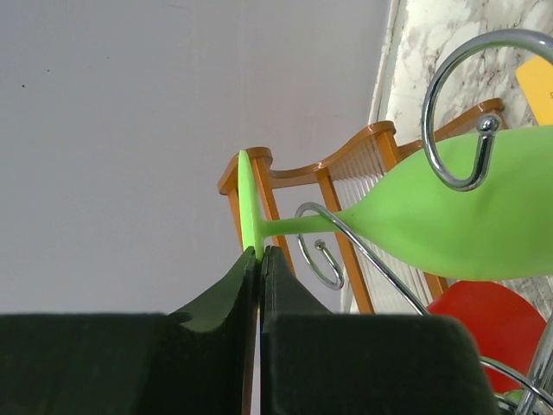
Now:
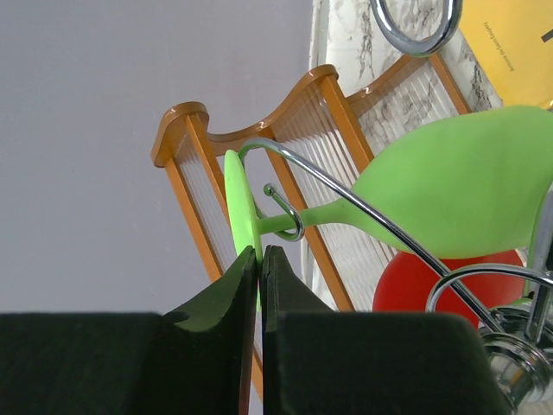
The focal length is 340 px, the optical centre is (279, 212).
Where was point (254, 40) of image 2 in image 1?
[321, 81]
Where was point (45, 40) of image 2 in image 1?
[145, 78]
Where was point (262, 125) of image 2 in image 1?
[319, 166]
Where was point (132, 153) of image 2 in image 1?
[200, 175]
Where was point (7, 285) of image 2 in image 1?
[85, 277]
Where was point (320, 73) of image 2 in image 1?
[378, 128]
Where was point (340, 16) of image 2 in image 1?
[407, 65]
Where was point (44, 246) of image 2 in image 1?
[117, 248]
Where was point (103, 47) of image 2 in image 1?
[189, 85]
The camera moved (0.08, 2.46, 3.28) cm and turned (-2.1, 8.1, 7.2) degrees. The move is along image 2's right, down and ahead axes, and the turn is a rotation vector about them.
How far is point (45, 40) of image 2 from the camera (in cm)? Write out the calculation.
Same point in image 1: (145, 78)
Lens distortion: small
Without the rotation = (145, 78) rotated by (2.1, -8.1, -7.2) degrees = (65, 76)
Disparity in y = 76 - 40 = 36 px
Pixels from centre = 76 - 212 = -136 px
Depth = (focal length * move down - pixels from centre * move ahead) / disparity = (340 * 2.46 - (-136) * 3.28) / 36 = (836.4 - (-446.08)) / 36 = 1282.48 / 36 = 35.6 cm
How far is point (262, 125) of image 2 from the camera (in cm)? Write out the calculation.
Same point in image 1: (319, 166)
Lens distortion: small
Without the rotation = (319, 166) rotated by (2.1, -8.1, -7.2) degrees = (264, 152)
Disparity in y = 152 - 125 = 27 px
Pixels from centre = 152 - 212 = -60 px
Depth = (focal length * move down - pixels from centre * move ahead) / disparity = (340 * 2.46 - (-60) * 3.28) / 27 = (836.4 - (-196.8)) / 27 = 1033.2 / 27 = 38.3 cm
